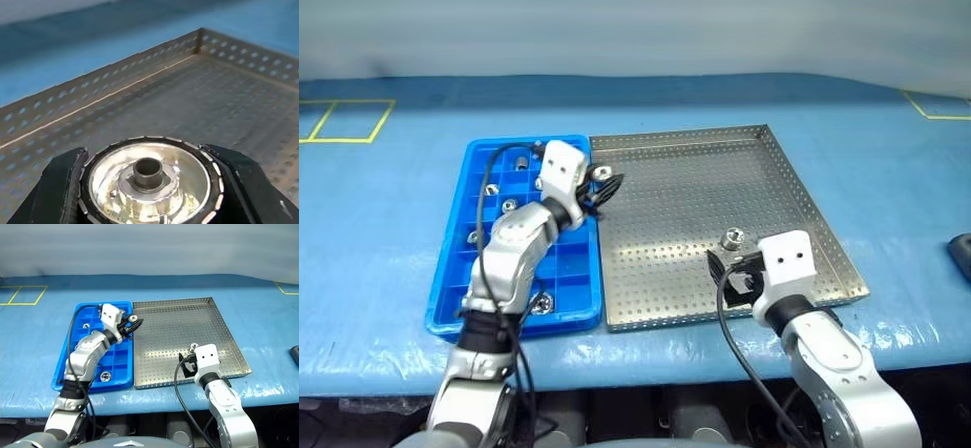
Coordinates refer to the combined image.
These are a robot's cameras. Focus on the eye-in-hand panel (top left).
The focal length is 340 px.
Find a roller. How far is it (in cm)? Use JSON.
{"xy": [147, 190], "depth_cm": 7.8}
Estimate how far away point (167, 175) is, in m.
0.082
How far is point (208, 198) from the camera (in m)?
0.075
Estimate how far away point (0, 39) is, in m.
0.511
